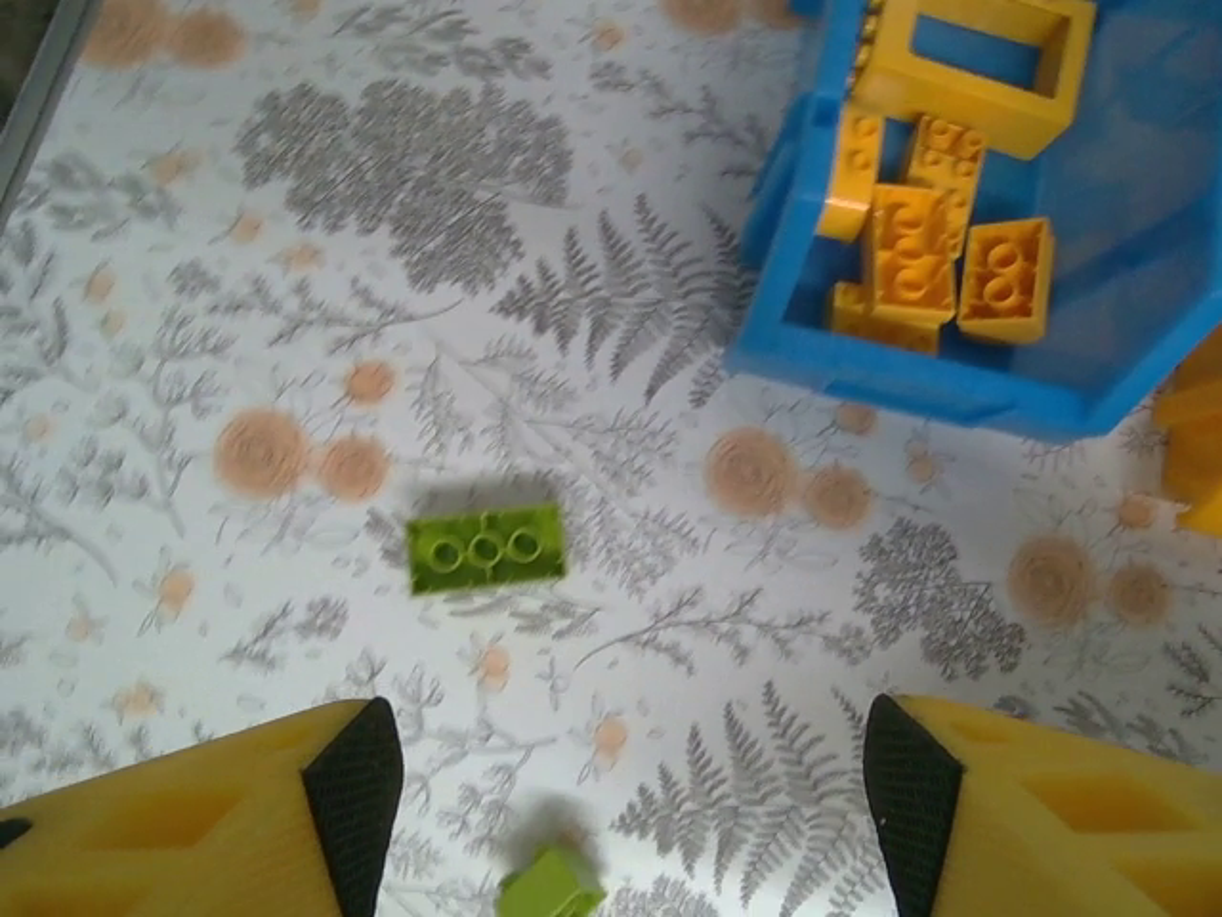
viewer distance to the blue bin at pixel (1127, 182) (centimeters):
29.4
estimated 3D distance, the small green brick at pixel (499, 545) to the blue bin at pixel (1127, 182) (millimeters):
291
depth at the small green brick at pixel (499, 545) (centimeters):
30.4
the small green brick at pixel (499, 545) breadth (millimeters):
30
